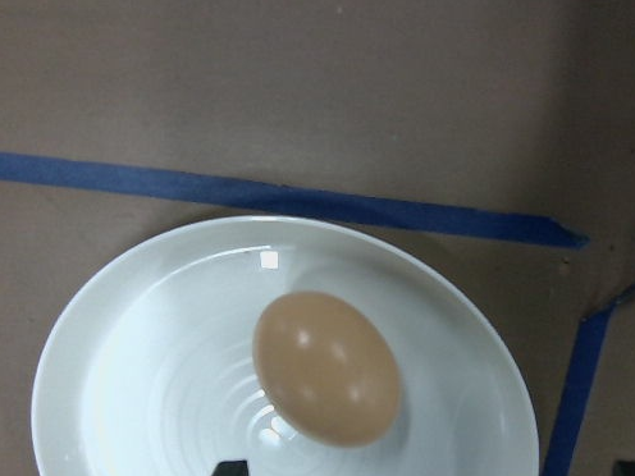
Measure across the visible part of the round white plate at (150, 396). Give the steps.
True size ~ 17.6 cm
Opposite edges: (33, 403), (530, 403)
Size in the image = 530 - 33 = 497 px
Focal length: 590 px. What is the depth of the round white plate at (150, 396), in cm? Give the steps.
Depth = focal length * true size / size in the image = 590 * 17.6 / 497 = 20.9 cm
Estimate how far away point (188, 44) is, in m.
0.189
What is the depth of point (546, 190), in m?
0.197
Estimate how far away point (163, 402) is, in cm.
22.4
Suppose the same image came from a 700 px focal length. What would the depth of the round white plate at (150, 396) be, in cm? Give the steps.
Depth = focal length * true size / size in the image = 700 * 17.6 / 497 = 24.8 cm
